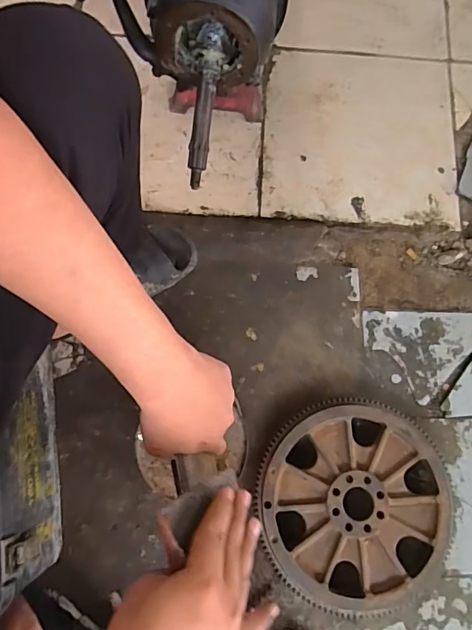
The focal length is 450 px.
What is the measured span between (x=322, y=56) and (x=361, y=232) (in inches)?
15.22

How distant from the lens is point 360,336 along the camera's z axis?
2.645ft

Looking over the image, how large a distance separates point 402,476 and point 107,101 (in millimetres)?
669

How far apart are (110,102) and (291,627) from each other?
29.51 inches

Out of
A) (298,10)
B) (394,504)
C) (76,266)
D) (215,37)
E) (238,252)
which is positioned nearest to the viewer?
(76,266)

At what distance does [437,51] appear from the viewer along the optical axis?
91.4 cm

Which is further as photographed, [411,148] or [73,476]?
[411,148]

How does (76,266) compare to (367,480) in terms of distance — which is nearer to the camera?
(76,266)

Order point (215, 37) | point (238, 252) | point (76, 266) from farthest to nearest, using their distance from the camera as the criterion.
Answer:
point (238, 252) → point (215, 37) → point (76, 266)

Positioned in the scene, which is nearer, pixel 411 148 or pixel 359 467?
pixel 359 467

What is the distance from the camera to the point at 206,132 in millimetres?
636

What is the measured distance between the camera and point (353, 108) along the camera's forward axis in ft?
2.983

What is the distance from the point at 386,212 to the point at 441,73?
314mm

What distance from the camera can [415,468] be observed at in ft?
2.466

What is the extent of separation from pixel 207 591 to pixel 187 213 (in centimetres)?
67.9

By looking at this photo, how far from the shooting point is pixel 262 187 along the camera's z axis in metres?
0.877

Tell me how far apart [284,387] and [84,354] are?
0.350 m

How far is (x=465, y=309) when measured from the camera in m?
0.816

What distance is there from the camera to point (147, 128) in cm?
89.1

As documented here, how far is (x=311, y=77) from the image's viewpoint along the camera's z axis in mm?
921

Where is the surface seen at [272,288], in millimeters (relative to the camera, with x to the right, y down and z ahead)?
(65, -48, 822)

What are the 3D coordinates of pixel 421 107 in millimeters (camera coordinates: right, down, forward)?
(361, -404, 889)

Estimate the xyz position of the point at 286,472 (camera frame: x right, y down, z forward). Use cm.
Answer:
(8.0, 24.7, 71.9)
